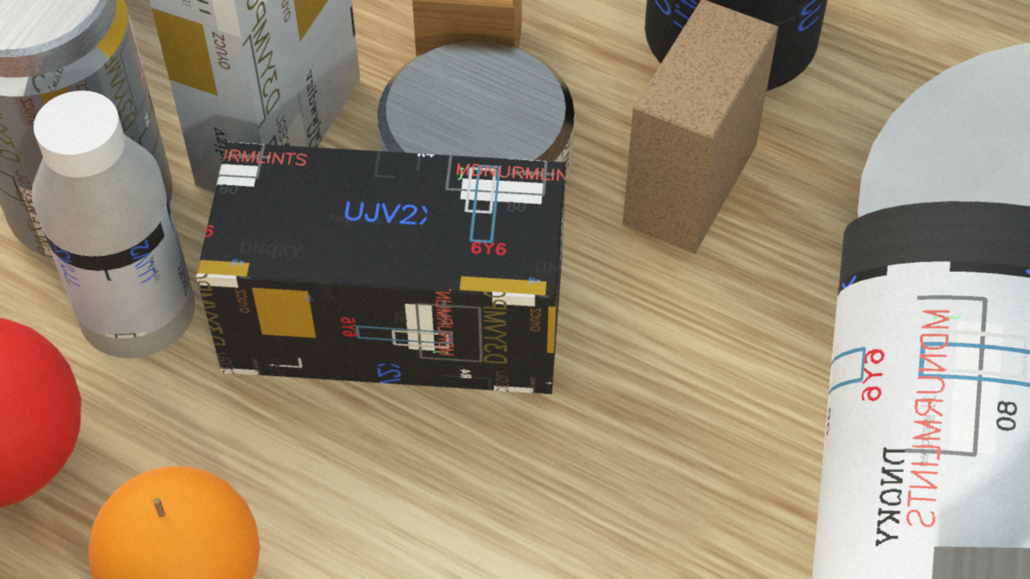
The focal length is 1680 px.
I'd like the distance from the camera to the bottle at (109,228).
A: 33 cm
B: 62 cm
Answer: B
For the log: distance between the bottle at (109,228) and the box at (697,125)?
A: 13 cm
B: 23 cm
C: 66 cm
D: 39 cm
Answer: B
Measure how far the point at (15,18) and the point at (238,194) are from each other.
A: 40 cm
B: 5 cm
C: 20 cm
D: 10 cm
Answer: D
